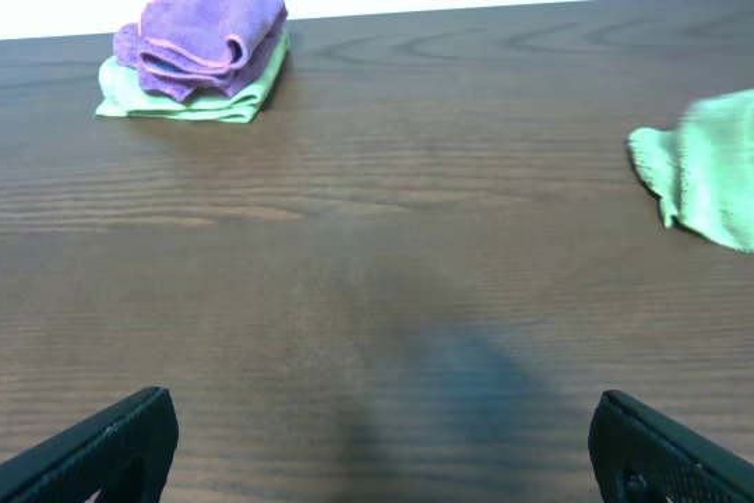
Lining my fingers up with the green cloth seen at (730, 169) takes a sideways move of 24.6 centimetres right.
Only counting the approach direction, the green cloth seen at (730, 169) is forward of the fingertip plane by 23.5 centimetres.
